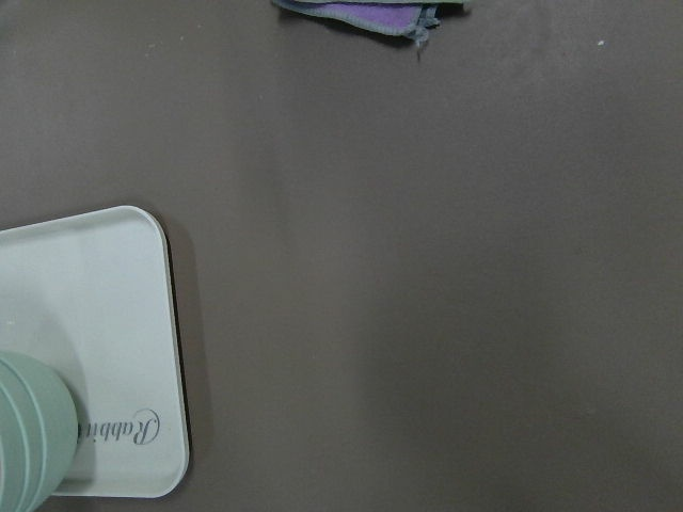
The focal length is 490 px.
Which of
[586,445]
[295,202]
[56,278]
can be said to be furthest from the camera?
[56,278]

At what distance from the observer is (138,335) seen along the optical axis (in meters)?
0.385

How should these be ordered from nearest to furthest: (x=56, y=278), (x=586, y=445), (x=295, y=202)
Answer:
(x=586, y=445), (x=295, y=202), (x=56, y=278)

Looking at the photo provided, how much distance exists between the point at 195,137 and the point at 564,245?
0.268 m

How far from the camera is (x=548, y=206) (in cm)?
29.7

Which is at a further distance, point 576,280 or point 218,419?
point 218,419

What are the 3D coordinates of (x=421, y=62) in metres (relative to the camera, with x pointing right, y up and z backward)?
(0.051, 0.125, -0.320)

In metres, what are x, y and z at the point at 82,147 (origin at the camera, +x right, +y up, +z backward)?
(-0.214, 0.088, -0.405)

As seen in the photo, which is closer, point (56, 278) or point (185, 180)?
point (185, 180)

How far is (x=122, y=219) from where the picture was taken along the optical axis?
39.0 cm

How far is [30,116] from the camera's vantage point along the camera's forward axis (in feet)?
1.387

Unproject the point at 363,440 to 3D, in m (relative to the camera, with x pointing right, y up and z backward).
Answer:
(0.014, -0.125, -0.331)

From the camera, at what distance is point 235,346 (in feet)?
1.184

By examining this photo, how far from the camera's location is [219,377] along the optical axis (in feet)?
1.196

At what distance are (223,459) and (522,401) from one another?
0.707 feet

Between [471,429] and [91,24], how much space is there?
1.392 feet

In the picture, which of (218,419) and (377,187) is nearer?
(377,187)

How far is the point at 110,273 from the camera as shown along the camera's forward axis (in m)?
0.394

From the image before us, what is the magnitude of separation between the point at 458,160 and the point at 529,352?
127 mm

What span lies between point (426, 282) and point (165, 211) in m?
0.206

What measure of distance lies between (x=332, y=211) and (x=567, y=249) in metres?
0.150

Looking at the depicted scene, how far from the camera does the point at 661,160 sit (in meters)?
0.278

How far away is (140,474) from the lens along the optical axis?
38.2cm
